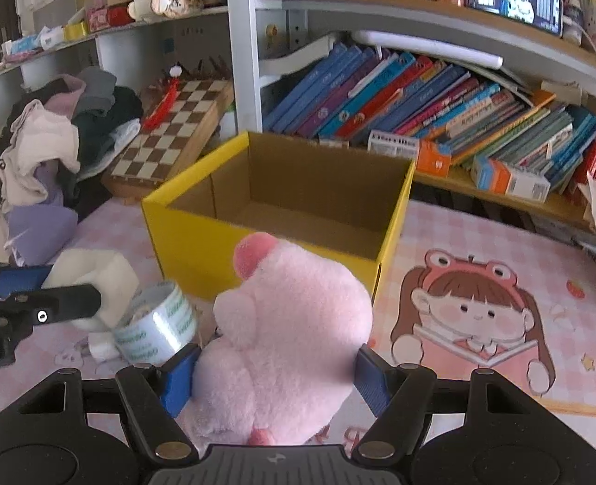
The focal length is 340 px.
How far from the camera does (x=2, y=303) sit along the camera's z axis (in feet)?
0.361

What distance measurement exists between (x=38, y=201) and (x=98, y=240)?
0.483ft

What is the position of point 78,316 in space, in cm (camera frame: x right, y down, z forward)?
(-11.6, 3.8, 15.4)

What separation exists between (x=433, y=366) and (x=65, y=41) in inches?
41.70

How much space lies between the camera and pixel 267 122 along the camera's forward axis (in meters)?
0.674

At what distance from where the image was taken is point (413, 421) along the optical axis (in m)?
0.064

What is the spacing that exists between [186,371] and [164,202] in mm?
276

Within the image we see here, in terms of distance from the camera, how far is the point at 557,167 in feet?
1.675

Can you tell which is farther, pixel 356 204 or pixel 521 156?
pixel 521 156

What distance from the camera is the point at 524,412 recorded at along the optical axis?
6.2cm

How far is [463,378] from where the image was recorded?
0.303 meters

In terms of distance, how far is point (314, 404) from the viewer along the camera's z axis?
11.8 centimetres

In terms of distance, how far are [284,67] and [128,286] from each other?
0.500 metres

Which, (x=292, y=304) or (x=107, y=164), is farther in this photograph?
(x=107, y=164)

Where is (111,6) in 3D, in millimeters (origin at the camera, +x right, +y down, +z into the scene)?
(-400, -544, 558)

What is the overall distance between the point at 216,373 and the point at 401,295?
1.037 feet

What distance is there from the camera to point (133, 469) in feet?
0.145

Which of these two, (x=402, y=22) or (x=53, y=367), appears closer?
(x=53, y=367)

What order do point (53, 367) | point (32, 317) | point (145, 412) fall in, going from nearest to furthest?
1. point (145, 412)
2. point (32, 317)
3. point (53, 367)

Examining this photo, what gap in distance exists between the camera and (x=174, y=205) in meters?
0.371

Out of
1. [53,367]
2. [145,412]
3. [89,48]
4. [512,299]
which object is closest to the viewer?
[145,412]

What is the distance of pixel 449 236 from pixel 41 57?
123.6 cm

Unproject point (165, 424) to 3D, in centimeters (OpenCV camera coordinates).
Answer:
(-2.7, 3.7, 6.0)
